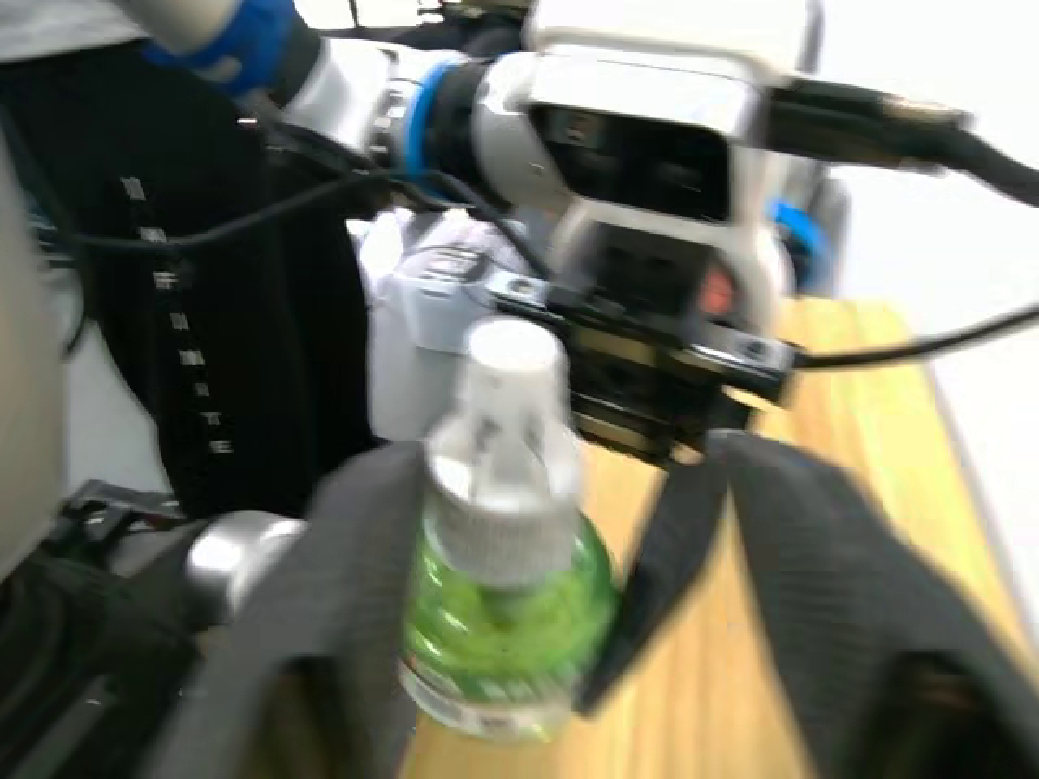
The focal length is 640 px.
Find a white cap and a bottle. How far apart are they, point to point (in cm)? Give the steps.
White cap: at (504, 455), depth ≈ 9.5 cm
Bottle: at (513, 593), depth ≈ 10.6 cm
Gap in the image plane ≈ 2.4 cm
Depth gap = 10.6 − 9.5 = 1.1 cm
Total distance = √(gap in the image plane² + depth gap²) = √(2.4² + 1.1²) = 2.6 cm
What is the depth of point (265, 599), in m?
0.07
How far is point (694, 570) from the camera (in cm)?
13.2
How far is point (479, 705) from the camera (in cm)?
11.1
